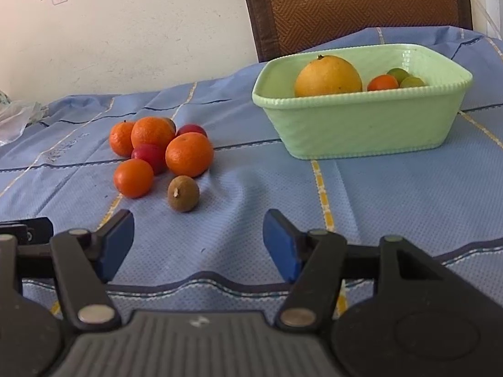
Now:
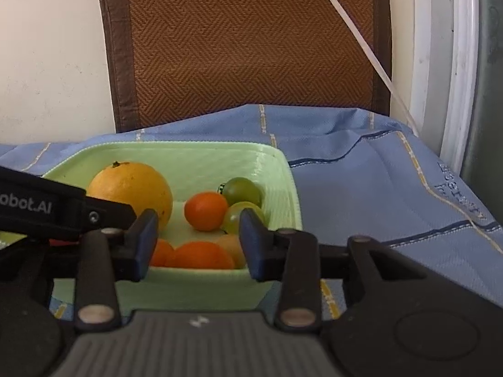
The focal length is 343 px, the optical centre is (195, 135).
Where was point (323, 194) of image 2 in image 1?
hidden
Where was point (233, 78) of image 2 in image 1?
[353, 7]
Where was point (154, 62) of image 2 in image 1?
out of view
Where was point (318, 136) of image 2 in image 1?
[427, 47]
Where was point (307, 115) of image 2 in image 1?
[413, 32]
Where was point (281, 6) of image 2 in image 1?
out of view
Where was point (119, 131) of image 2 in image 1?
[262, 62]
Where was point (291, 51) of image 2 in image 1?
out of view
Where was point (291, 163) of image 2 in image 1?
hidden
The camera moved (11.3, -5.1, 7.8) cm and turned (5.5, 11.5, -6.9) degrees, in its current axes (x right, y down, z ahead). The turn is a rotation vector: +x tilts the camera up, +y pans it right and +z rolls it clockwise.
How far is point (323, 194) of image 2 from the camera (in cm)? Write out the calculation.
In image 1: hidden, so can't triangulate
Depth ~ 28.6 cm
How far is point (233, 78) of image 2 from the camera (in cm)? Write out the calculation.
In image 1: (353, 7)
Lens distortion: too large to triangulate
Depth ~ 42.8 cm
